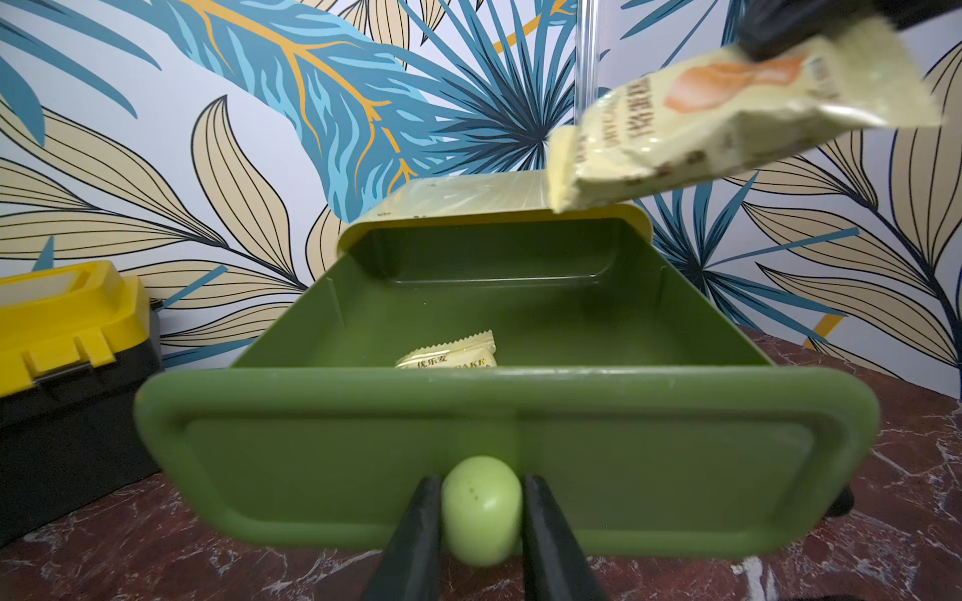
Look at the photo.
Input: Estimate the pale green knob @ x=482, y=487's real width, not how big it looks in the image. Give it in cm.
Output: 1.9 centimetres.
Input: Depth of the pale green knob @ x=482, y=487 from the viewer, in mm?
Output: 83 millimetres.
